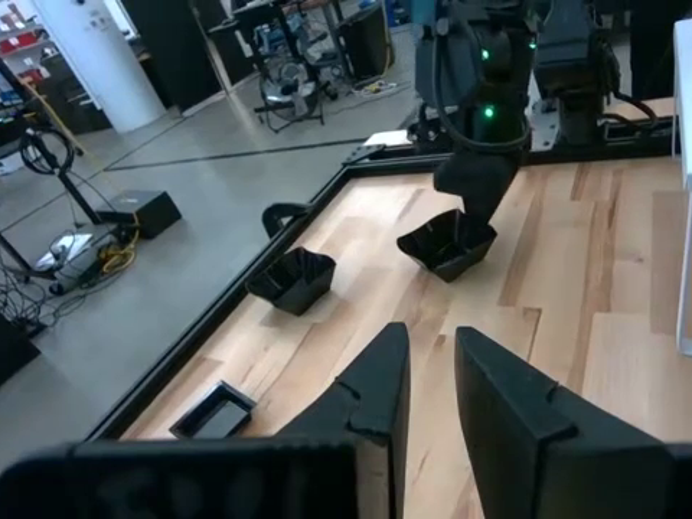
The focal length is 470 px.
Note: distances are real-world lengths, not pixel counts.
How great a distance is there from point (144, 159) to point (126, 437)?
15.768 ft

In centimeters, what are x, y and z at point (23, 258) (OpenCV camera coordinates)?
(-197.8, -0.4, 306.7)

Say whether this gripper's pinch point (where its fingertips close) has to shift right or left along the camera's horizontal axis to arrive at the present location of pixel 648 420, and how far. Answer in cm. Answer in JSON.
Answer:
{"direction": "right", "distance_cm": 18.5}

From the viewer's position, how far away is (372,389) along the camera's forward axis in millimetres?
73

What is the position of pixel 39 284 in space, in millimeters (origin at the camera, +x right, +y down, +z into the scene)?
(-1904, 159, 3095)

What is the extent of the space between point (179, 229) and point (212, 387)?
294.4 cm

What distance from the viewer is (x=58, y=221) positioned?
379.3 cm

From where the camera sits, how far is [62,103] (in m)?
5.255

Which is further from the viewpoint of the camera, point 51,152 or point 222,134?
point 222,134

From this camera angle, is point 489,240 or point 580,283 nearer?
point 580,283

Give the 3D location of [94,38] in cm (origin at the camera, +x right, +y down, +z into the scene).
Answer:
(-251.8, -223.2, 495.1)

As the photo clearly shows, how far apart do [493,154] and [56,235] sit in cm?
377.3

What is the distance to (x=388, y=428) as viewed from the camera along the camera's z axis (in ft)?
0.205

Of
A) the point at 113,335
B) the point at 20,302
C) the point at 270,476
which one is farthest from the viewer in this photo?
the point at 20,302

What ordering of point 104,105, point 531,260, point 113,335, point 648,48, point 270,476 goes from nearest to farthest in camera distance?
1. point 270,476
2. point 531,260
3. point 648,48
4. point 113,335
5. point 104,105

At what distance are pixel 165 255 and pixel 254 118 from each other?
93.01 inches

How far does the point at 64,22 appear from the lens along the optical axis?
4.836 meters

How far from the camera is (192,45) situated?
5.183 metres

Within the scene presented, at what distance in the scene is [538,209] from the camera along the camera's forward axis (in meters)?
0.536

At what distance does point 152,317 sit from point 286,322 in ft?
6.931

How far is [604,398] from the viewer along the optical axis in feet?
1.050

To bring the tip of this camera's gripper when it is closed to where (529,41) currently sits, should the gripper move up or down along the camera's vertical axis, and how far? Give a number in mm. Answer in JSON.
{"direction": "up", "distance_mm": 213}

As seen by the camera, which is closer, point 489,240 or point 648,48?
point 489,240

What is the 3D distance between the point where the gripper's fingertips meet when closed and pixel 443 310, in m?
0.357

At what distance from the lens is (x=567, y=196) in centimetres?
53.3

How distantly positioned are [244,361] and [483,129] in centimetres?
33.5

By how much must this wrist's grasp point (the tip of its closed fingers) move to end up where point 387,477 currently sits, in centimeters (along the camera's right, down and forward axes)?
(-1.5, 0.9, -4.6)
